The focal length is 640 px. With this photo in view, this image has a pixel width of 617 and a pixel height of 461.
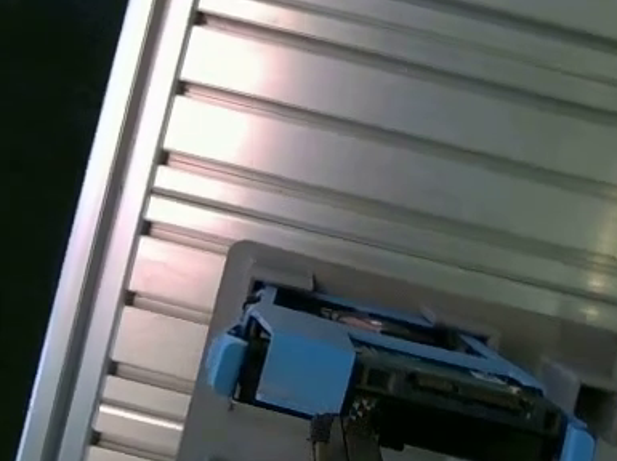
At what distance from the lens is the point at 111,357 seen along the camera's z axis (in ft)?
1.156

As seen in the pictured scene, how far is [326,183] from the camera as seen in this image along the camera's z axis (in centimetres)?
34.8

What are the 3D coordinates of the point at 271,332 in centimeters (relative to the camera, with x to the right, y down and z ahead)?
(-1.1, 3.0, 19.3)

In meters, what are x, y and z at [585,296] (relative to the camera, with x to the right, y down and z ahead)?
(0.154, 0.037, 0.354)

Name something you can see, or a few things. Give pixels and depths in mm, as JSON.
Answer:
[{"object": "disk", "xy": [393, 383], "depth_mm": 197}]

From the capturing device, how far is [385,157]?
348mm

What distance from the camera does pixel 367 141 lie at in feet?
1.139

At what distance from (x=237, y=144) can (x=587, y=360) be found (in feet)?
0.736

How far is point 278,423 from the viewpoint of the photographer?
0.340m

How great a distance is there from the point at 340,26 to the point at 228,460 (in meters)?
0.242

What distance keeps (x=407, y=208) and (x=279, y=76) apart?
0.334 feet

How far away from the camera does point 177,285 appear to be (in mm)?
350

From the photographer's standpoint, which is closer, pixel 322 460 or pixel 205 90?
pixel 322 460

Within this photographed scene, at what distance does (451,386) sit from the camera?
0.199 m

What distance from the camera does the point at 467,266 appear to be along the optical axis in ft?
1.152

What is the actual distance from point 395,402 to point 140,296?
0.652 feet

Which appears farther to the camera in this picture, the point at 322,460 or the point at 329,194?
the point at 329,194
